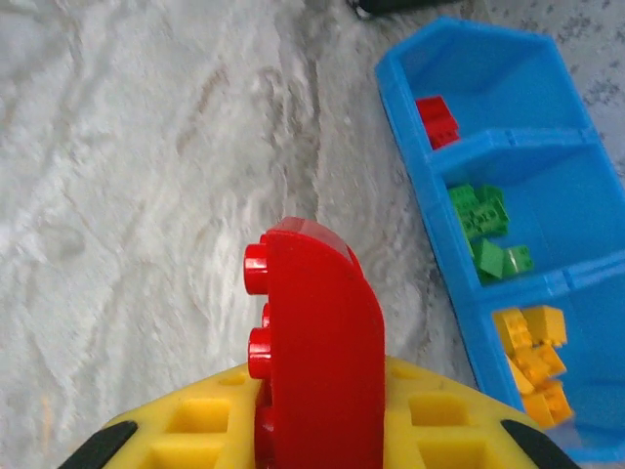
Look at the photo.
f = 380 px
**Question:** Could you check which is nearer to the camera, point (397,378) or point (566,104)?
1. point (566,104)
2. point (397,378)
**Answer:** 2

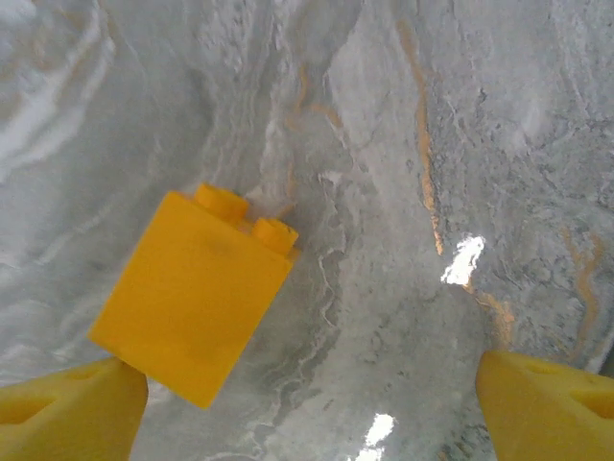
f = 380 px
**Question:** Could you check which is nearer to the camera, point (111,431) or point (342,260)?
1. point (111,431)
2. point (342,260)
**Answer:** 1

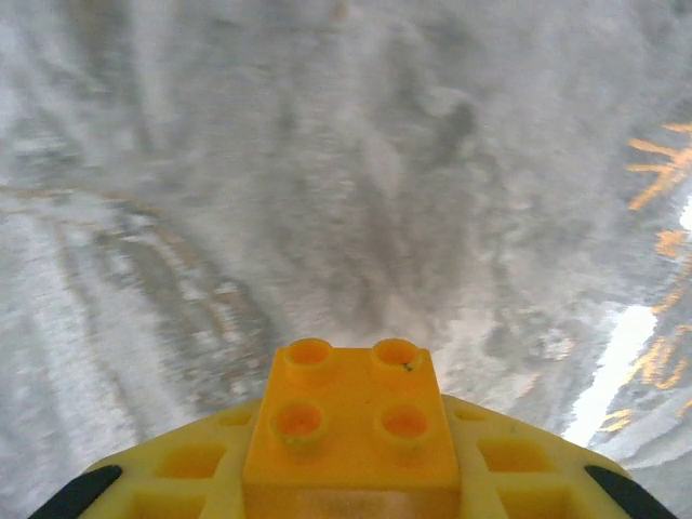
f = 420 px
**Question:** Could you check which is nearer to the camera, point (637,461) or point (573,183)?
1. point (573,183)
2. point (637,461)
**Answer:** 1

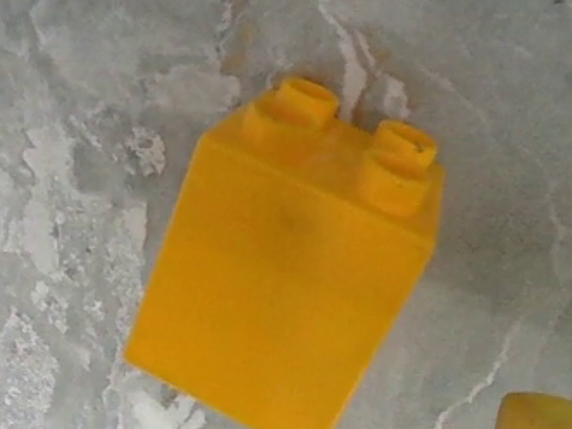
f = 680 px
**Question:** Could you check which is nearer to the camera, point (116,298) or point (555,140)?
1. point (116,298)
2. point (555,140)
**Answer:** 2

